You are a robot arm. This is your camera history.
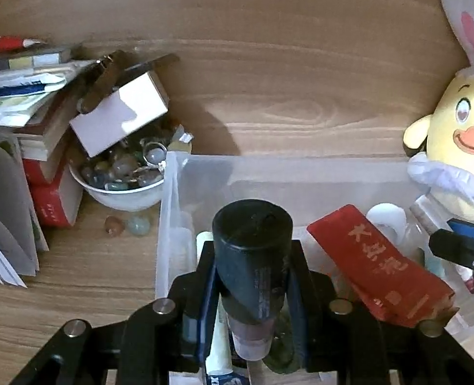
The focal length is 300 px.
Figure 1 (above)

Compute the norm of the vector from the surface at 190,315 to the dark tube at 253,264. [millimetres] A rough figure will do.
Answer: 25 mm
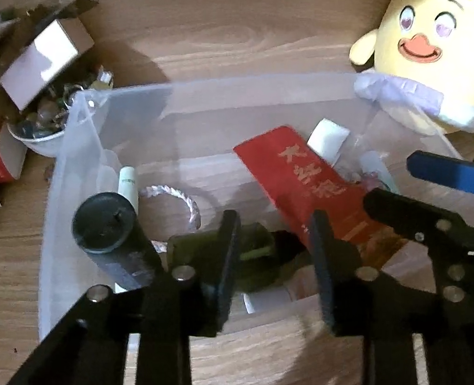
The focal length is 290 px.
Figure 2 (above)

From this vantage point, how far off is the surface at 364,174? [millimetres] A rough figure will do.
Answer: 209 mm
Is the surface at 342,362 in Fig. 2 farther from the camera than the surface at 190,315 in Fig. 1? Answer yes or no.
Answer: yes
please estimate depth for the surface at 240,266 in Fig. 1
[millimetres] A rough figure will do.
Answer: 92 mm
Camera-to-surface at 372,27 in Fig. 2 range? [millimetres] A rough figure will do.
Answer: 292 mm
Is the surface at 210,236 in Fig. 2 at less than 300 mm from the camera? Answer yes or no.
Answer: yes
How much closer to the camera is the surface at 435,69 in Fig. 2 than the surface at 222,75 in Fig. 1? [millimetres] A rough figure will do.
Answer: 70 mm
